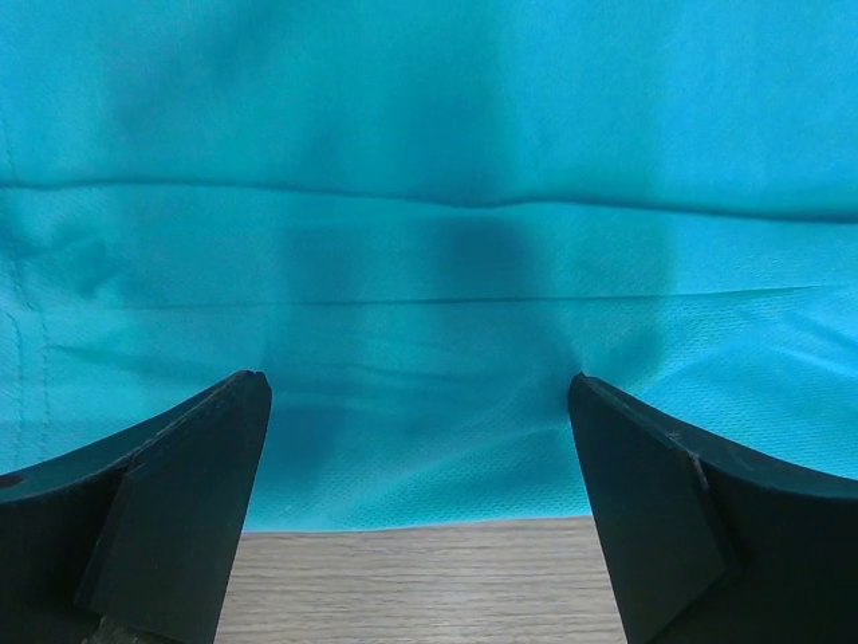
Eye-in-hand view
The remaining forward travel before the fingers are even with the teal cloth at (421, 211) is 3.7cm.
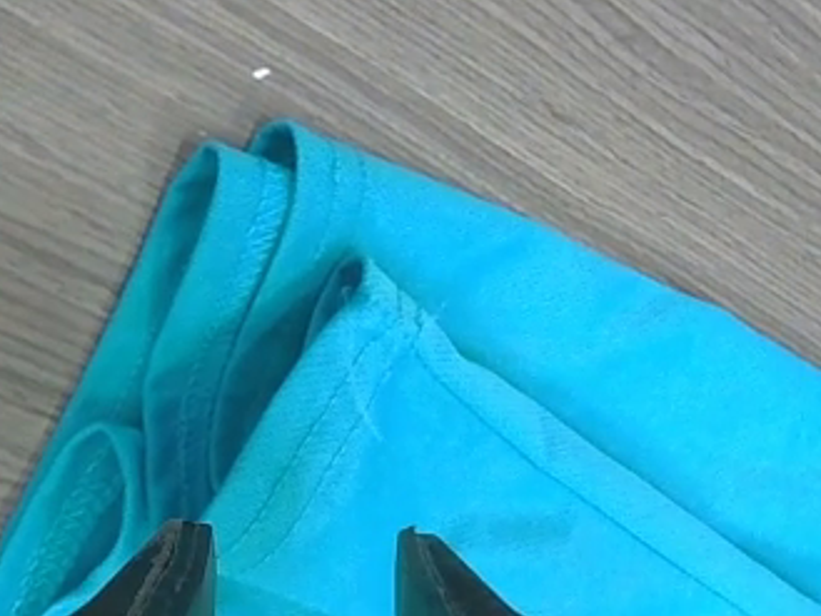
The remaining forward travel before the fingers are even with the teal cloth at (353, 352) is 5.5cm.
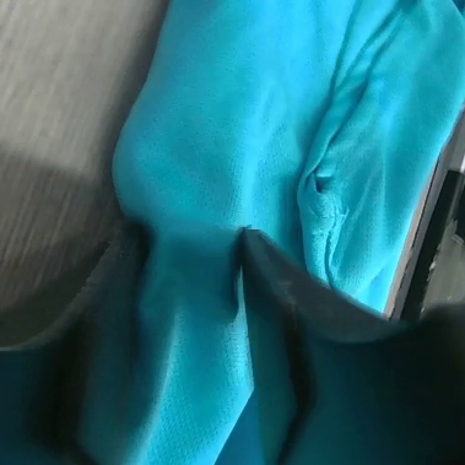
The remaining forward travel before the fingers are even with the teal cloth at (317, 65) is 5.9cm.
